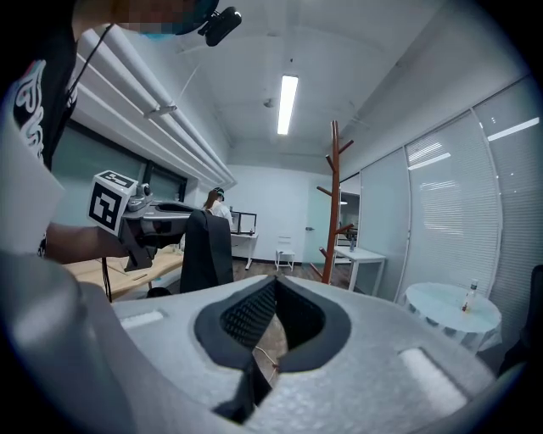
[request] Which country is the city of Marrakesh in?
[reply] Marrakesh is in Morocco.
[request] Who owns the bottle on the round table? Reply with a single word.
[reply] Unknown
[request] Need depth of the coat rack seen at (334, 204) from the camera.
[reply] Roughly 2 feet.
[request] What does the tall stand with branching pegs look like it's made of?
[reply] It looks like it's made of wood.
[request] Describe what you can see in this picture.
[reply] A fisheye view over a gripper shows a white office-like room with a person close by on the left holding a device with a black-and-white marker cube, another person in the background, a brown coat rack and a small round table with a bottle on it.
